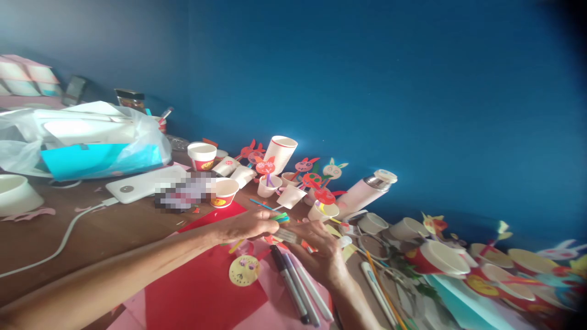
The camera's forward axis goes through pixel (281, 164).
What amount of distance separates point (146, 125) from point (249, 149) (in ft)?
0.869

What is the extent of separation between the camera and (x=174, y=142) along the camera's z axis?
0.498 metres

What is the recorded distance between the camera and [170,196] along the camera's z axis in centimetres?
32.9

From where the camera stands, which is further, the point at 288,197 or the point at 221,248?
the point at 288,197

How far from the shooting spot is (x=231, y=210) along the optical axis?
0.375m

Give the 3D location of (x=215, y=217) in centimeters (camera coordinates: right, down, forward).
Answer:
(-16.0, 17.0, 34.9)

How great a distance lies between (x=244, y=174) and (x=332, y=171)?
260 millimetres

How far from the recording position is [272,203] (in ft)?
1.415

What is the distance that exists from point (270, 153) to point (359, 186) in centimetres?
25.9

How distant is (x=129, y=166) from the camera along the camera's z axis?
0.353m

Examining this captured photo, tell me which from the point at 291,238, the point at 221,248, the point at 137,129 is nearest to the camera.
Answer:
the point at 291,238

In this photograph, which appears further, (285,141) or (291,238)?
(285,141)

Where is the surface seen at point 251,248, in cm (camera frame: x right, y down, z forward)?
(-6.2, 23.4, 30.3)

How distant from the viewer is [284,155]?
0.399 meters

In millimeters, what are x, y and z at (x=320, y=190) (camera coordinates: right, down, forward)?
(98, 86, 358)

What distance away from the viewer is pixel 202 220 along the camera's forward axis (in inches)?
13.00

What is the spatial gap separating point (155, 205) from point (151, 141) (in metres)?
0.213

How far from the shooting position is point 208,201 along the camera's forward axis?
379mm

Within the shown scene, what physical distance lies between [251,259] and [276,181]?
0.798ft

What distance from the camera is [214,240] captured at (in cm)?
20.0

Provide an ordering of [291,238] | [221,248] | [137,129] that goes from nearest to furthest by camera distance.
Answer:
[291,238] < [221,248] < [137,129]

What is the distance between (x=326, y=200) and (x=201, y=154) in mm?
386
